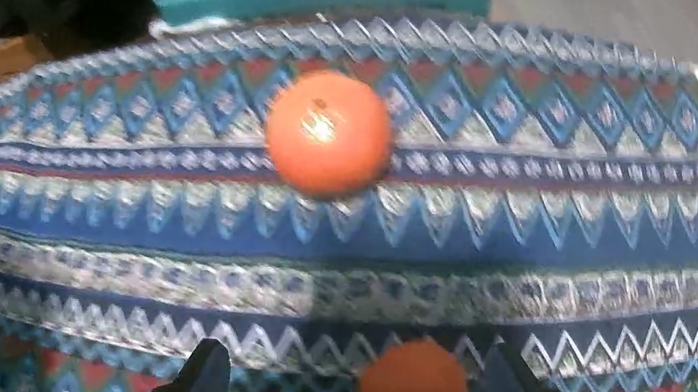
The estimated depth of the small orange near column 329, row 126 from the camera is 0.194 m.
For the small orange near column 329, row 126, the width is 0.064 m.
